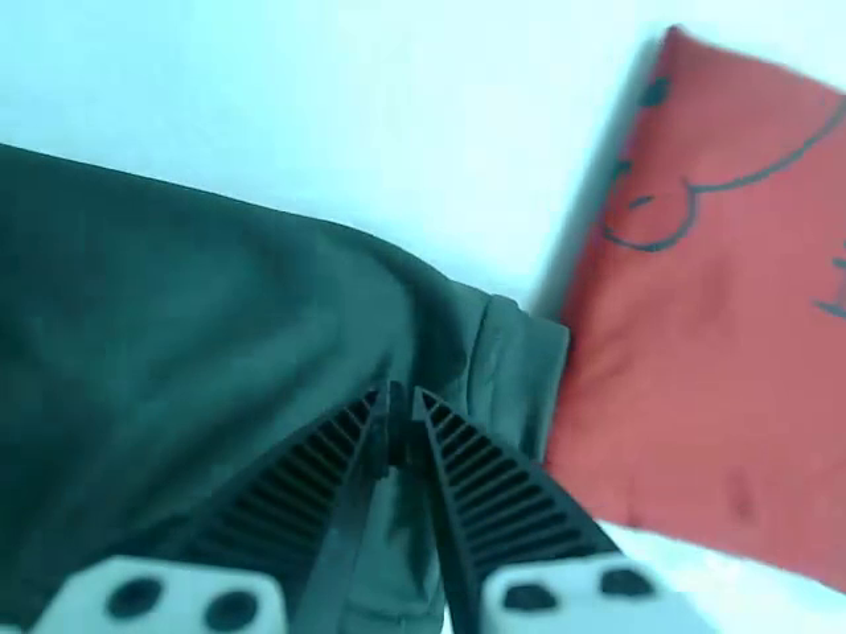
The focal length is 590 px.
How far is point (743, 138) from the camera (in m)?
0.168
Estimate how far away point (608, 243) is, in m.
0.176
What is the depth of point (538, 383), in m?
0.175
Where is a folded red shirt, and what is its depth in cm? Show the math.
Pixel: (742, 317)
Edges: (697, 41), (697, 543)
Apparent size = 543 − 41 = 502 px
True size ≈ 15.1 cm
Depth = focal length × true size / apparent size = 590 × 15.1 / 502 = 17.7 cm
